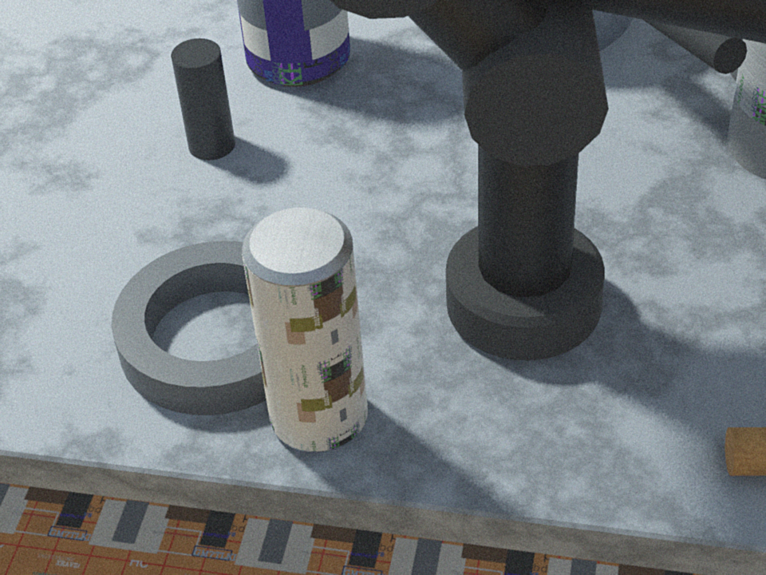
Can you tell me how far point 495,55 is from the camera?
0.657 m

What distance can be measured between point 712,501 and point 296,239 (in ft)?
0.822

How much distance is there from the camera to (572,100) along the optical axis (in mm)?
665

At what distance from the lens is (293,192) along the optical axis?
2.950 feet

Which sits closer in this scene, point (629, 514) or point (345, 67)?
point (629, 514)

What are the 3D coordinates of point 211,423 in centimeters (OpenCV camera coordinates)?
(-9.3, 7.4, 77.0)

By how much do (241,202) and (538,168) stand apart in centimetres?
24.9

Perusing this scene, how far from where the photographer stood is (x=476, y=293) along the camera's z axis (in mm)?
780

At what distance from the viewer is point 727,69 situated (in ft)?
2.598

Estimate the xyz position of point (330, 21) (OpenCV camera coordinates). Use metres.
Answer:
(-0.035, -0.177, 0.944)

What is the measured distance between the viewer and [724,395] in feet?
2.514

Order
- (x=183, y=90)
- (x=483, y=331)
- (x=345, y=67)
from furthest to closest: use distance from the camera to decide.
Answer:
(x=345, y=67) > (x=183, y=90) > (x=483, y=331)

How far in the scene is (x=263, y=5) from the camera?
924 mm

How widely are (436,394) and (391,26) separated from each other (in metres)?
0.346

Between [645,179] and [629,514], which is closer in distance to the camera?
[629,514]

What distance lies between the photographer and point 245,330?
2.682 feet

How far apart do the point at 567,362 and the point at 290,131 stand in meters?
0.268
